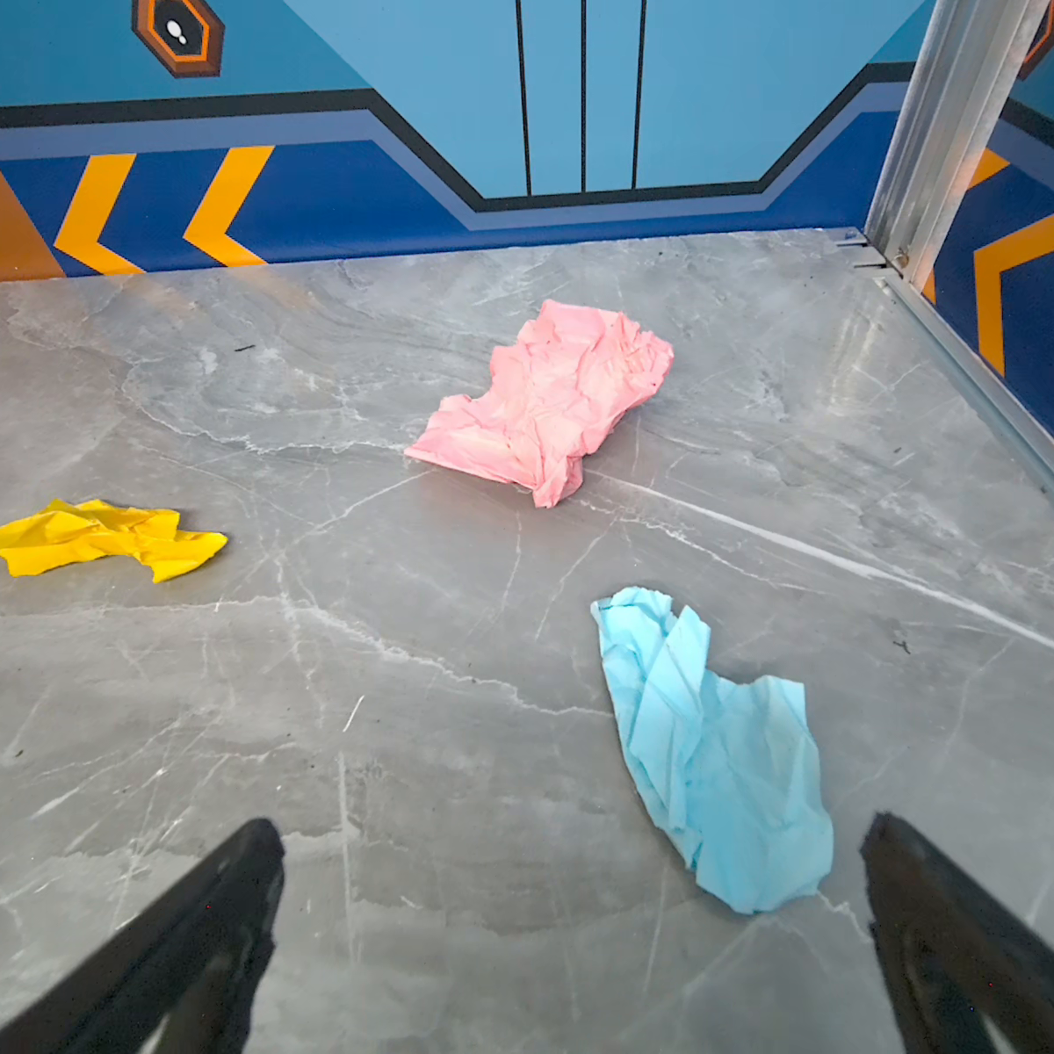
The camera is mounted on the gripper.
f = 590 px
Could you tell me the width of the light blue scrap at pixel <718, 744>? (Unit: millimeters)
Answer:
52 millimeters
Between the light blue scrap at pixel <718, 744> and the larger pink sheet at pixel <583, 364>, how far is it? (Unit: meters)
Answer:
0.150 meters
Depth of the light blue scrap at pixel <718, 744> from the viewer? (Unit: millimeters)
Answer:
173 millimeters
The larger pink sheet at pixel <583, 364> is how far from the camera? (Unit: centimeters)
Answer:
25.2 centimeters
